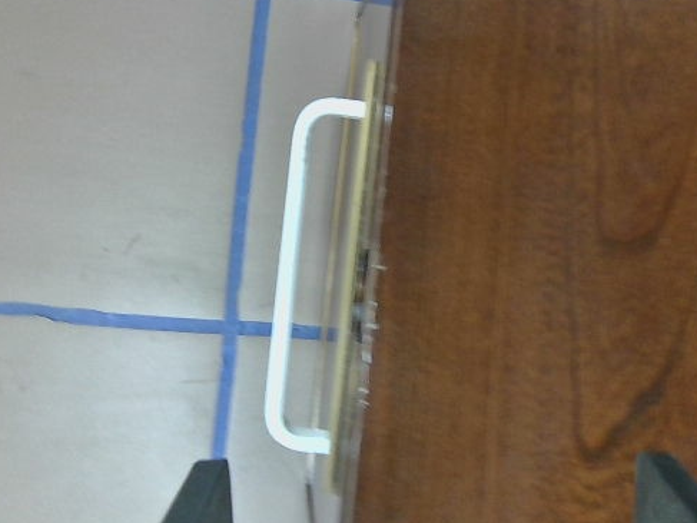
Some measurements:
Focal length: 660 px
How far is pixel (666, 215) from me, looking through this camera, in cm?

27.2 cm

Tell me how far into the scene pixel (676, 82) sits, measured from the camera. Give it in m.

0.267 m

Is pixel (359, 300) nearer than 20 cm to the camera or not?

nope

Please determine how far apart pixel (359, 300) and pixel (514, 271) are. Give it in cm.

6.4 cm

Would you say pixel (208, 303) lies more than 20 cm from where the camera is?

yep

